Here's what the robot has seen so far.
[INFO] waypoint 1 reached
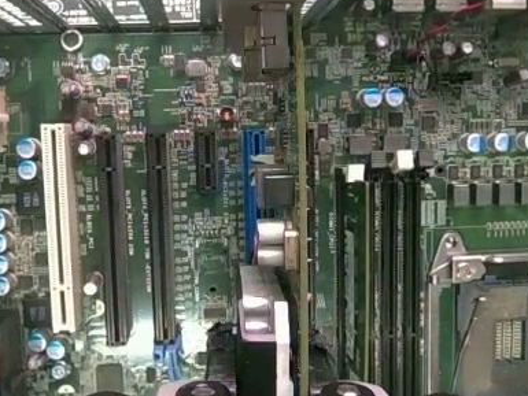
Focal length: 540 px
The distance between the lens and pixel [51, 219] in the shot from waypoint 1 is 21.5 centimetres.
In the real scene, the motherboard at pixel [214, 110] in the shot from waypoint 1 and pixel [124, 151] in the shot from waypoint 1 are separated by 4.2 centimetres, point to point.
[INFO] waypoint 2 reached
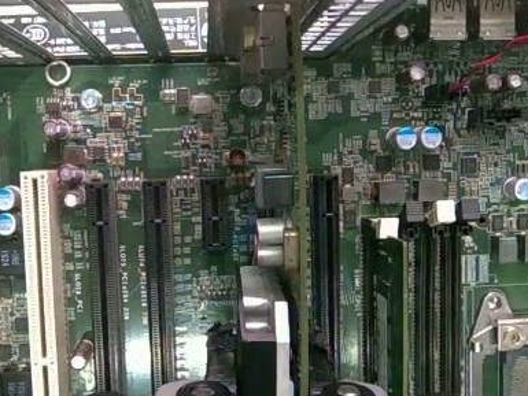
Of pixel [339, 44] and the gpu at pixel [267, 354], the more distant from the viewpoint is pixel [339, 44].
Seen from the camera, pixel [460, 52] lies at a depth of 20.3 centimetres.
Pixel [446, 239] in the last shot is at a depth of 20.4 centimetres.
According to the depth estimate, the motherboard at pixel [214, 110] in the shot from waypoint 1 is 22.9 centimetres from the camera.
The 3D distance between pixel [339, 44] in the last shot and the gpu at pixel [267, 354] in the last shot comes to 10.4 centimetres.
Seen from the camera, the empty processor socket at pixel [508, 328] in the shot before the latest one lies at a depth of 25.3 centimetres.
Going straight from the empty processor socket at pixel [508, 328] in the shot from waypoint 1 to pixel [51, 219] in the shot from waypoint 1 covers 20.8 centimetres.
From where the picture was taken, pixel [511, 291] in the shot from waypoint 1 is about 25.0 centimetres away.
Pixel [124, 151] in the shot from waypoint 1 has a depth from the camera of 22.6 centimetres.
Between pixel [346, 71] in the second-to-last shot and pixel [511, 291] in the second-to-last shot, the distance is 12.4 centimetres.
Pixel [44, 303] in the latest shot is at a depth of 18.5 centimetres.
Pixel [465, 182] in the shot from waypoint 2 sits 20.9 centimetres from the camera.
